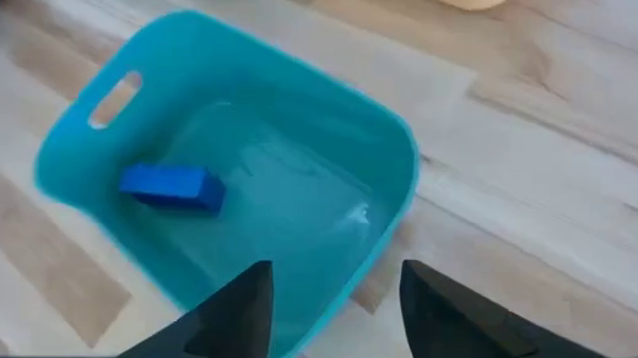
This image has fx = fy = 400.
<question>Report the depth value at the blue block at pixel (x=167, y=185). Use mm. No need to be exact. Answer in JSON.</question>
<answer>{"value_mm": 267}</answer>
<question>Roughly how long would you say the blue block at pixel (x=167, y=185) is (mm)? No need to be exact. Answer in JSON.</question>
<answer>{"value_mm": 74}</answer>
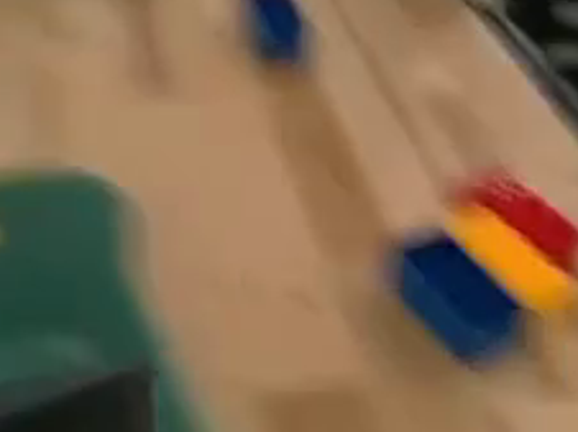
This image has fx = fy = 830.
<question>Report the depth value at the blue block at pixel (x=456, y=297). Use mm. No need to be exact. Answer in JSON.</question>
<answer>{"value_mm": 370}</answer>
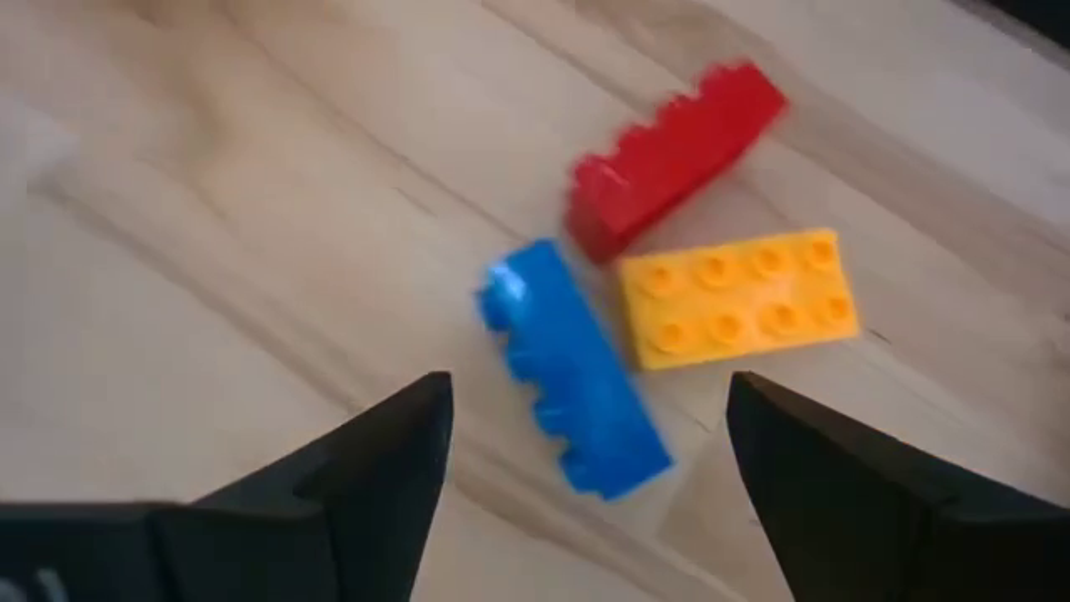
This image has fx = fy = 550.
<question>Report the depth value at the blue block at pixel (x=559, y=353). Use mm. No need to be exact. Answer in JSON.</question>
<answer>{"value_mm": 140}</answer>
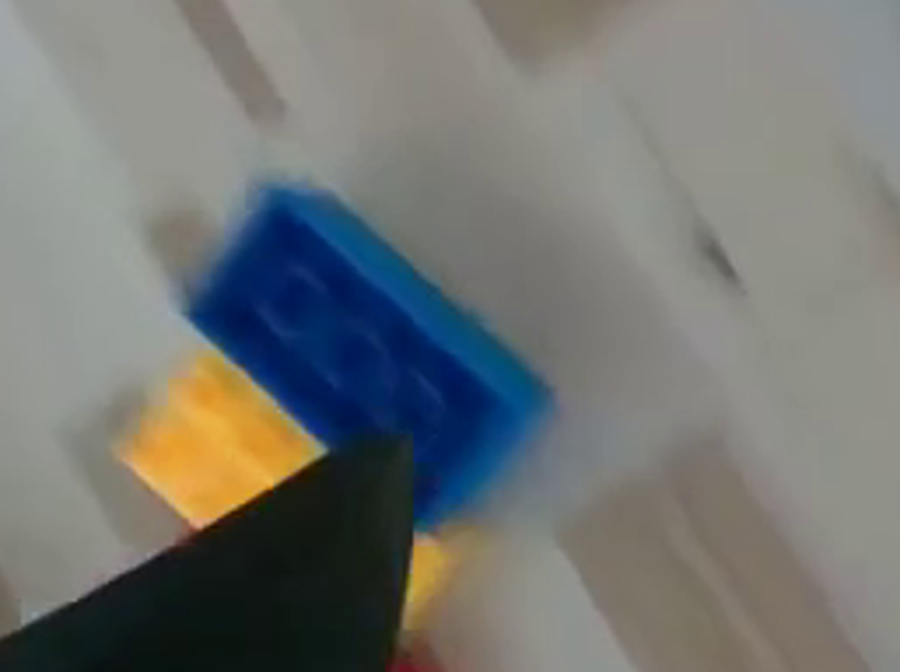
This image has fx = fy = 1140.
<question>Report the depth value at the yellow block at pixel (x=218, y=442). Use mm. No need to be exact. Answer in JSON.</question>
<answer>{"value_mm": 214}</answer>
